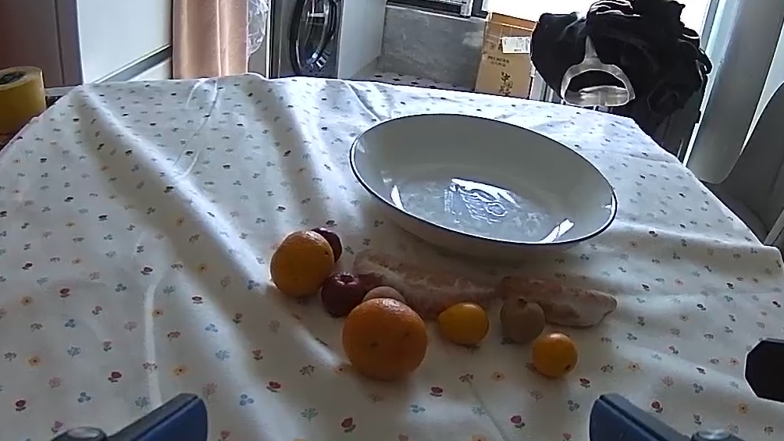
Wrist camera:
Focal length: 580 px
If the image is cropped to the columns between its right edge and the yellow tape roll's center, is the large orange at pixel (383, 333)'s center inside the crop?
A: yes
B: no
Answer: A: yes
If the yellow tape roll were pushed directly toward the centre of the photo, which way would it move in the image, left or right?
A: right
B: left
Answer: A: right
Which of the large orange at pixel (383, 333) or the yellow tape roll could a straight wire from the camera reach only using the longer length?
A: the yellow tape roll
B: the large orange
Answer: A: the yellow tape roll
